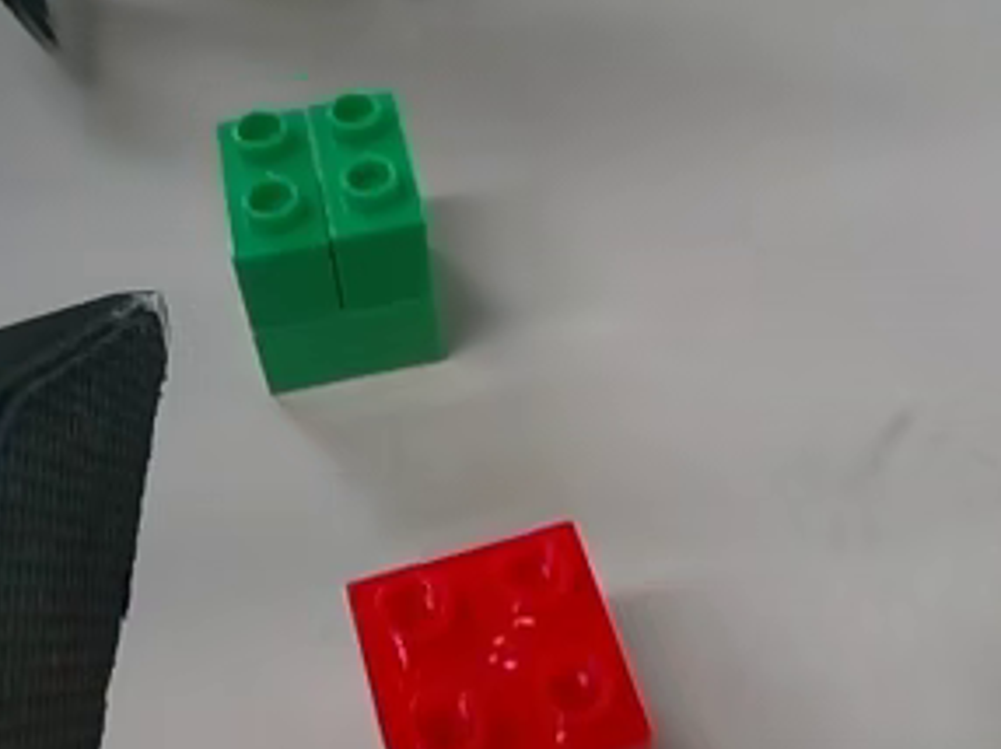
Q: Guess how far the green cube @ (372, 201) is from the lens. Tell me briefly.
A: The green cube @ (372, 201) lies at roughly 214 mm from the camera.
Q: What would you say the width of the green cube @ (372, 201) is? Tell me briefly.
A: The real-world width of the green cube @ (372, 201) is close to 14 mm.
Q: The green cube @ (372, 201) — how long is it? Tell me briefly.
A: The longest side of the green cube @ (372, 201) is approximately 35 mm.
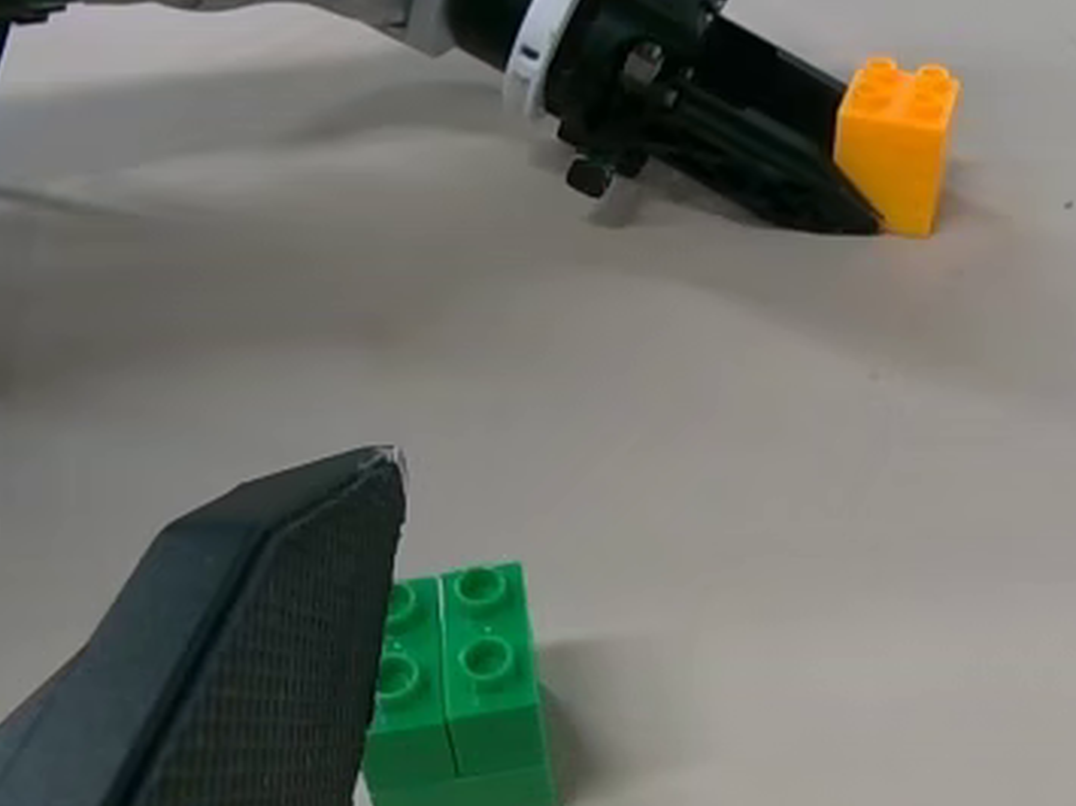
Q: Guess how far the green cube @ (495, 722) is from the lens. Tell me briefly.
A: The green cube @ (495, 722) lies at roughly 200 mm from the camera.
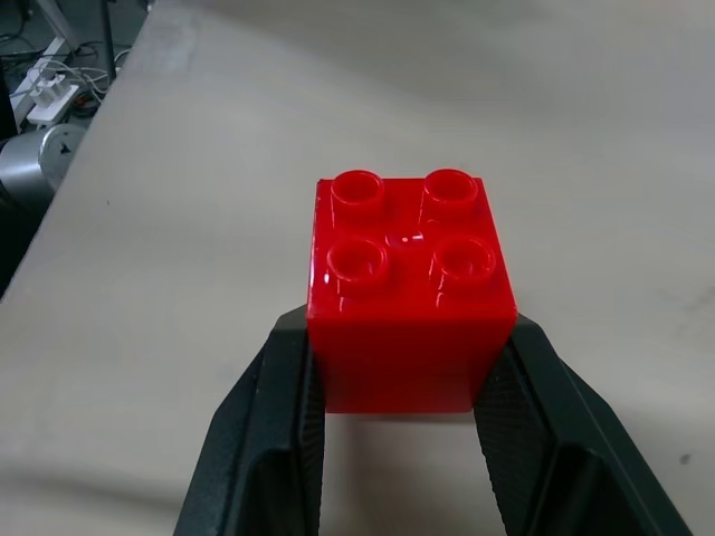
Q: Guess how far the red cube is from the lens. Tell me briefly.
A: The red cube lies at roughly 68 mm from the camera.
